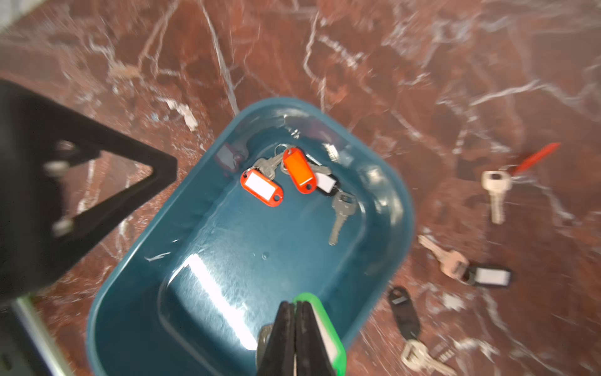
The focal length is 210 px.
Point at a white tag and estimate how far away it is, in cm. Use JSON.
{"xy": [255, 183], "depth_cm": 22.0}
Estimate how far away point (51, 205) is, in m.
0.079
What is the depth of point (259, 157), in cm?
22.5
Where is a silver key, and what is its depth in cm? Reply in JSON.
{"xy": [343, 201], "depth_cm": 22.1}
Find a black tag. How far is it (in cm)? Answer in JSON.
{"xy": [399, 299], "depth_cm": 21.5}
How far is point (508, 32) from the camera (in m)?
0.246
